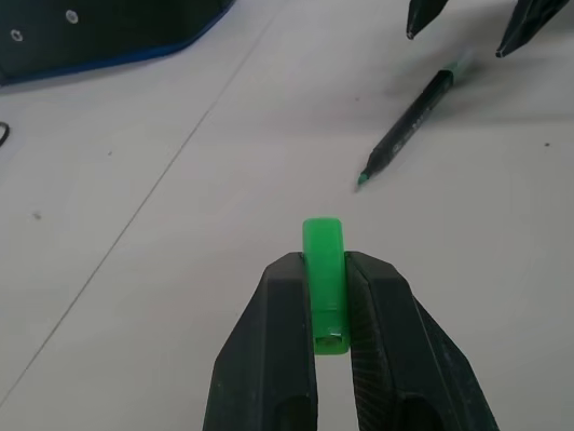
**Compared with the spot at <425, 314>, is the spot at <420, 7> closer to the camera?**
No.

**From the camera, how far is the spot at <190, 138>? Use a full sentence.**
In camera coordinates, the spot at <190, 138> has a depth of 305 millimeters.

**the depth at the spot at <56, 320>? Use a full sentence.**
The photo places the spot at <56, 320> at a depth of 207 millimeters.

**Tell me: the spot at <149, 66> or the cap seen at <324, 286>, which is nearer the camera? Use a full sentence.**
Measured from the camera, the closer of the spot at <149, 66> and the cap seen at <324, 286> is the cap seen at <324, 286>.

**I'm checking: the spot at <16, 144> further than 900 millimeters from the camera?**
No.

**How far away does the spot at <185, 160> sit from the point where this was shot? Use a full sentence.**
Looking through the camera, the spot at <185, 160> is about 284 millimeters away.

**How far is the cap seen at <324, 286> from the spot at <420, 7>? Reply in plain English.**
Straight-line distance, the cap seen at <324, 286> to the spot at <420, 7>: 220 millimeters.

